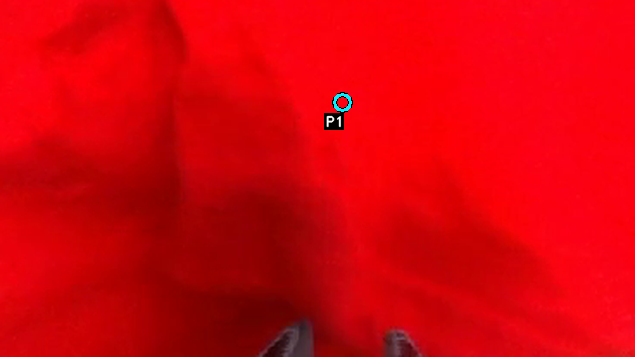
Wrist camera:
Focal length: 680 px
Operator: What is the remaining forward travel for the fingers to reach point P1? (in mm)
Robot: 45 mm
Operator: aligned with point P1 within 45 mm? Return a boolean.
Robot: true
